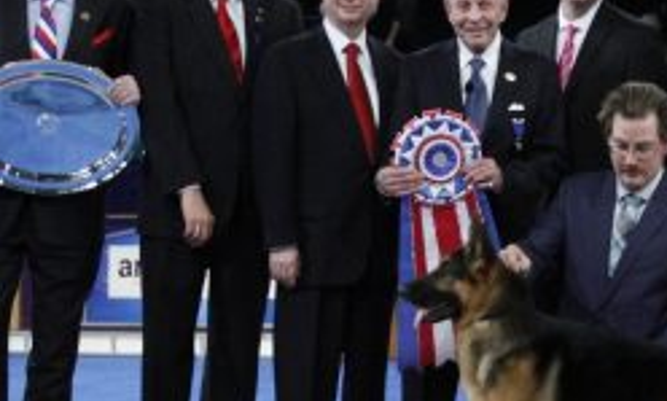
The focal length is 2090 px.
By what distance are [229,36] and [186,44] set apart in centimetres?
14

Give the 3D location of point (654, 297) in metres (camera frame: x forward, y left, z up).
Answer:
(6.04, -0.94, -0.28)

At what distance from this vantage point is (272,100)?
6397mm

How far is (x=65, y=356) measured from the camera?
6553 millimetres

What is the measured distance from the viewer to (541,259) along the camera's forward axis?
20.2 feet

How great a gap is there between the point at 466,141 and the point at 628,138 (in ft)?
1.56

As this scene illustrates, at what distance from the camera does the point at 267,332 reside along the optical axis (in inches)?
511

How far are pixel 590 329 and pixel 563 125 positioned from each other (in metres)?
0.84

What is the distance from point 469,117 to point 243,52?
79cm

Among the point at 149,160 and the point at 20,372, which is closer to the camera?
the point at 149,160

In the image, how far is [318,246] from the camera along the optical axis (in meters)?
6.39

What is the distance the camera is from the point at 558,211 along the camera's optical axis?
20.2 ft

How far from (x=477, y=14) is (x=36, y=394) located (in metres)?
1.80

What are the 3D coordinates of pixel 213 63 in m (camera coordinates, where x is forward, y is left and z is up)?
(6.56, 0.37, 0.43)

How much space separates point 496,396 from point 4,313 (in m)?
1.68

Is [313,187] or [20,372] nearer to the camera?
[313,187]

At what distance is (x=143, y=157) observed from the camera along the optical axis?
21.8ft

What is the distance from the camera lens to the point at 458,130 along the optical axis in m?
6.08

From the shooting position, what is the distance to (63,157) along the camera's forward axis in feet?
21.0

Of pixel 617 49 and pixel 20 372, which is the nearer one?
pixel 617 49

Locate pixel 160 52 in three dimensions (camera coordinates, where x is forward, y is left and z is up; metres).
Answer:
(6.52, 0.54, 0.46)
